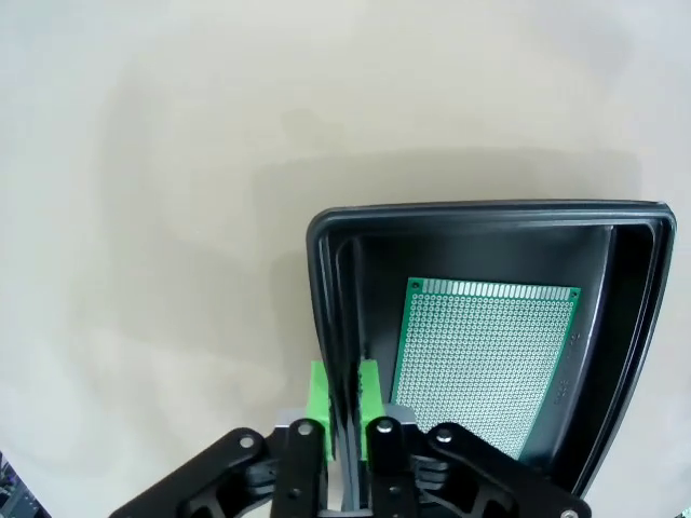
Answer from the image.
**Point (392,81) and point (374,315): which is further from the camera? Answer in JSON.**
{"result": "point (374,315)"}

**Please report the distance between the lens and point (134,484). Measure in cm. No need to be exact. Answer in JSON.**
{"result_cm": 18}

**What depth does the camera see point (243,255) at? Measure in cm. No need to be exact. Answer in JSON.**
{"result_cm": 14}

